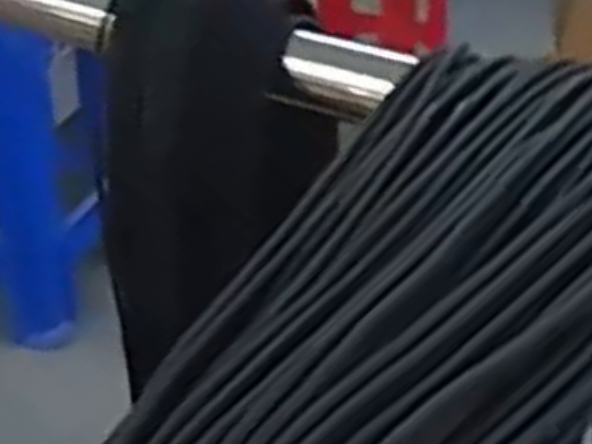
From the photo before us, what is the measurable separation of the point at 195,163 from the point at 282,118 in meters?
0.049

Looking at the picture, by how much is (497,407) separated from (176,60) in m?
0.345

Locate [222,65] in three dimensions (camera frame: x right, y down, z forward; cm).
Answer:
(-3.6, -7.7, 59.6)

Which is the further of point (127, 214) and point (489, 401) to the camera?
point (127, 214)

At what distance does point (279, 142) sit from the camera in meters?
0.603

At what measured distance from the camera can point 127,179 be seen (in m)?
0.609

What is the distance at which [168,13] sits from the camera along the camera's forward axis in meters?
0.608

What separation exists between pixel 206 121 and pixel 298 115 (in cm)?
4.6

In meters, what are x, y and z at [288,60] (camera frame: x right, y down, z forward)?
(-0.004, -0.079, 0.598)

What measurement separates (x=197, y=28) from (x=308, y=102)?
6.6cm

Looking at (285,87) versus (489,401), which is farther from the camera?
(285,87)

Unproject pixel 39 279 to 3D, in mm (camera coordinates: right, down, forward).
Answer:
(-427, 94, 1972)

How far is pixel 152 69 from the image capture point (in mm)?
607

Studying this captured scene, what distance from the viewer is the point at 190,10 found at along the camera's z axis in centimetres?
60.2

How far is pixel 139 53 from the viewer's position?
61.2 centimetres

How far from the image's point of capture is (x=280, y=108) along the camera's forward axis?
1.961 ft

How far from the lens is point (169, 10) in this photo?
1.993ft

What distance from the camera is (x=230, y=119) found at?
59.8 centimetres

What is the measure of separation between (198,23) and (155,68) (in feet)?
0.102

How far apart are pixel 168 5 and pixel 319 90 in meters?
0.088
